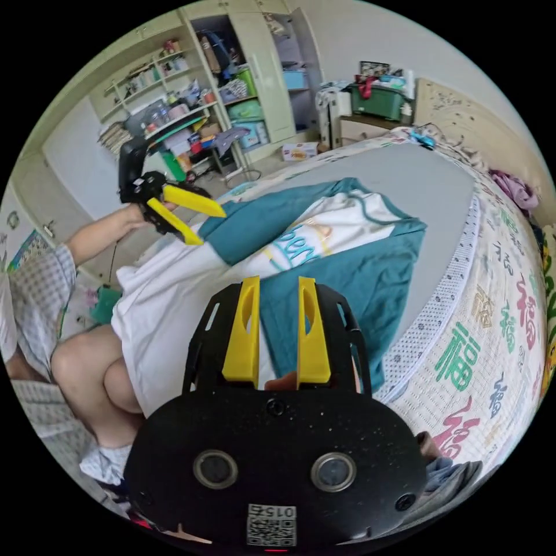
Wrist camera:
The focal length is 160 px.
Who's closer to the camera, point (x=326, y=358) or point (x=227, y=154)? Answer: point (x=326, y=358)
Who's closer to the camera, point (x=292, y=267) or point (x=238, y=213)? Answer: point (x=292, y=267)
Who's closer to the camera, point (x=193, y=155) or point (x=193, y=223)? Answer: point (x=193, y=223)
